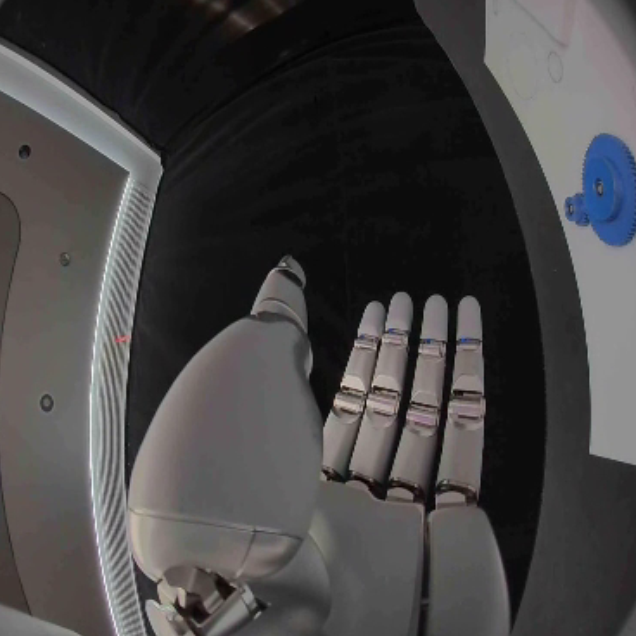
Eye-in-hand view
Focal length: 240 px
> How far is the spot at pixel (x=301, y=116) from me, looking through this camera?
72 cm
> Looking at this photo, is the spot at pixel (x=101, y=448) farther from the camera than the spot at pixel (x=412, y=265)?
Yes
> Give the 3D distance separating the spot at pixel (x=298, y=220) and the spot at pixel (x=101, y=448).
123 cm
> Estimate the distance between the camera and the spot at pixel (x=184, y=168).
99 cm
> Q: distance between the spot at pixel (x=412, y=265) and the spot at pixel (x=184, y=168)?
112 cm
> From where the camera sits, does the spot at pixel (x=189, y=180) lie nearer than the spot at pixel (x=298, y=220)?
No
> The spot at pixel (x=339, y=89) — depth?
68 cm
